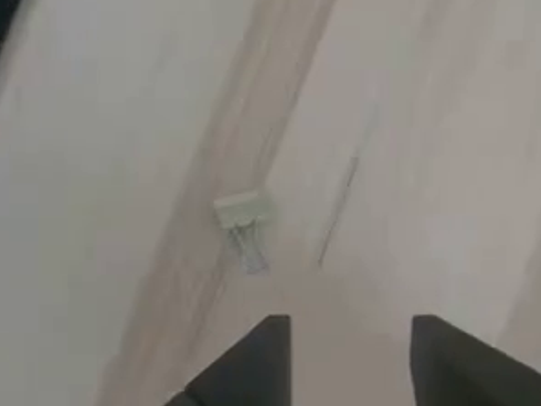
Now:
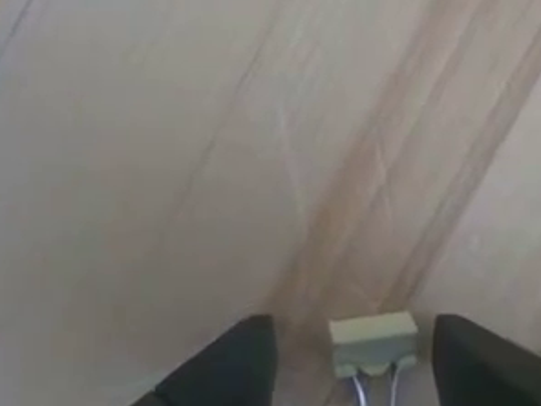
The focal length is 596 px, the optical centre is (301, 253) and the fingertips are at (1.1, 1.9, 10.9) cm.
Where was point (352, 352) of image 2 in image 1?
[230, 215]
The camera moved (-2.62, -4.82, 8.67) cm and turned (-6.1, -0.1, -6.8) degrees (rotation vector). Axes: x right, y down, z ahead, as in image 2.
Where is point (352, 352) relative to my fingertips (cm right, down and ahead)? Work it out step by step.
Same point in image 1: (230, 215)
Lens distortion: small
With the camera's turn undone = (230, 215) rotated by (6.1, 0.1, 6.8) degrees = (239, 143)
Shift in y = 143 - 352 = -209 px
Pixels from centre = 143 - 253 = -110 px
Depth = (focal length * move down - pixels from centre * move ahead) / shift = (596 * (-4.82) - (-110) * 8.67) / (-209) = (-2872.72 - (-953.7)) / (-209) = -1919.02 / (-209) = 9.2 cm
Right of the camera = (x - centre x) * depth / focal length = (352 - 301) * 9.2 / 596 = 0.8 cm
Down from the camera = (y - centre y) * depth / focal length = (352 - 253) * 9.2 / 596 = 1.5 cm
From the fingertips = (right, down, depth) - fingertips = (0.8, 1.5, 9.2) - (1.1, 1.9, 10.9) = (-0.3, -0.4, -1.7) cm
Between the fingers? yes
